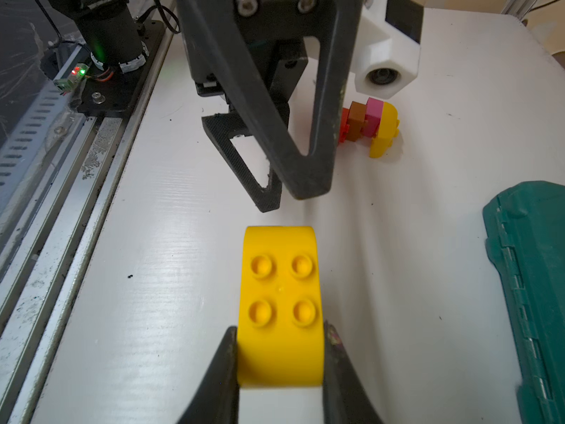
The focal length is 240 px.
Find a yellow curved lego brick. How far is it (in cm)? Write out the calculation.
Pixel: (280, 327)
Edges: (239, 306), (321, 306)
Apparent span = 321 − 239 = 82 px
True span ≈ 3.1 cm
Distance from the camera = focal length × true span / apparent span = 240 × 3.1 / 82 = 9.1 cm
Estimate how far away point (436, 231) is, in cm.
25.4
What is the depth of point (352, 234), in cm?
24.5
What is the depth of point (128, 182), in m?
0.254
